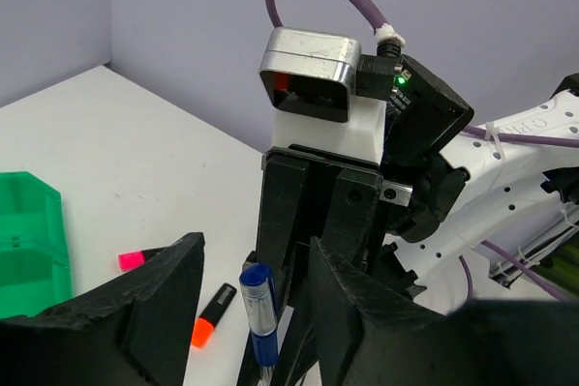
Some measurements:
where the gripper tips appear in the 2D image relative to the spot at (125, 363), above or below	above
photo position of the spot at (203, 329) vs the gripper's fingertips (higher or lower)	lower
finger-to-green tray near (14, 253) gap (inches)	16.7
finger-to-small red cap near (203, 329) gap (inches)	15.9
